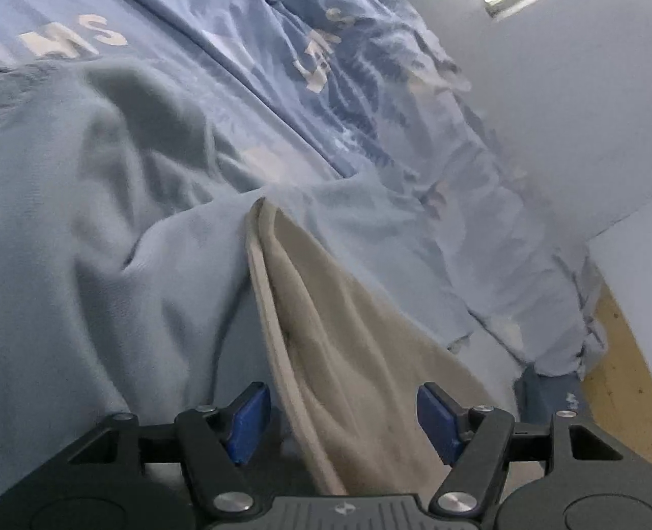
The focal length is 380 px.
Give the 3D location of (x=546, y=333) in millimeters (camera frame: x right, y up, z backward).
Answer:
(662, -196, -989)

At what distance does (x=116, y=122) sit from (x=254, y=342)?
12.2 cm

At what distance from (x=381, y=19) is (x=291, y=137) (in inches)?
18.31

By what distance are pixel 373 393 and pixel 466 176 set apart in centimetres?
73.5

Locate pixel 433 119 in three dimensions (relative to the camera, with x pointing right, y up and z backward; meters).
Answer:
(0.229, 0.318, -0.756)

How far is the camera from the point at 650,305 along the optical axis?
1122 millimetres

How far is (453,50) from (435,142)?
572 mm

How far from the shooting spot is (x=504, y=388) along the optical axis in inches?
26.66

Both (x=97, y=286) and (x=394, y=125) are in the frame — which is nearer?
(x=97, y=286)

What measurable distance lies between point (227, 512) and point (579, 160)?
65.93 inches

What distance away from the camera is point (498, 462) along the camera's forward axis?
65 millimetres

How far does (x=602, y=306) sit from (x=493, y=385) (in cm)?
105.0

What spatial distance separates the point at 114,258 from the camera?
11.5 cm

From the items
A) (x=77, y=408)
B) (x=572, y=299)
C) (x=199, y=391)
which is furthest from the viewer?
(x=572, y=299)

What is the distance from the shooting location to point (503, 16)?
0.957m

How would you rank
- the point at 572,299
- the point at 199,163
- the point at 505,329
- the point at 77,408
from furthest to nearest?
the point at 572,299 → the point at 505,329 → the point at 199,163 → the point at 77,408

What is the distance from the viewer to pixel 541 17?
927 mm

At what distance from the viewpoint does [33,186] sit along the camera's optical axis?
0.259ft

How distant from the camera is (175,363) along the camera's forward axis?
0.479ft

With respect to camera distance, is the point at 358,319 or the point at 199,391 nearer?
the point at 199,391

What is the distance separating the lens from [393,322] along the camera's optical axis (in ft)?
0.945

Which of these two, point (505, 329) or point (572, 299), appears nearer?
point (505, 329)

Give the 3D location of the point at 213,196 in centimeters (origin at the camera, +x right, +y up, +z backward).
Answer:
(-7.1, 4.3, -22.9)
